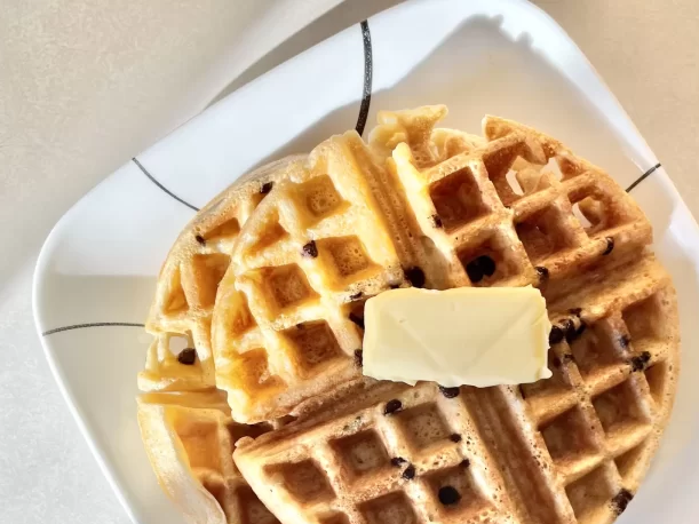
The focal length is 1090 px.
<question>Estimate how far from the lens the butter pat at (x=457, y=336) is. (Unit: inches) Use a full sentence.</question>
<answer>The camera is separated from the butter pat at (x=457, y=336) by 15.1 in.</answer>
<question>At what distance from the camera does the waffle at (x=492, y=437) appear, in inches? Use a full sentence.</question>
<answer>The estimated depth of the waffle at (x=492, y=437) from the camera is 16.5 in.</answer>
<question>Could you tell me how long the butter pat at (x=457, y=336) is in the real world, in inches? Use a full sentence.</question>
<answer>In real life, the butter pat at (x=457, y=336) is about 2.5 in long.</answer>
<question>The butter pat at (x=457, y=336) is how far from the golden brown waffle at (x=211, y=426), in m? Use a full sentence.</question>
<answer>In the real scene, the golden brown waffle at (x=211, y=426) and the butter pat at (x=457, y=336) are separated by 0.118 m, point to point.</answer>
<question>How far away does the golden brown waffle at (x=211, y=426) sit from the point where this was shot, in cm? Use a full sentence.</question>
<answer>The distance between the lens and the golden brown waffle at (x=211, y=426) is 44.5 cm.</answer>
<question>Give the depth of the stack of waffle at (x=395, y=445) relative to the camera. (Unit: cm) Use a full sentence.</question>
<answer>The stack of waffle at (x=395, y=445) has a depth from the camera of 40.6 cm.</answer>
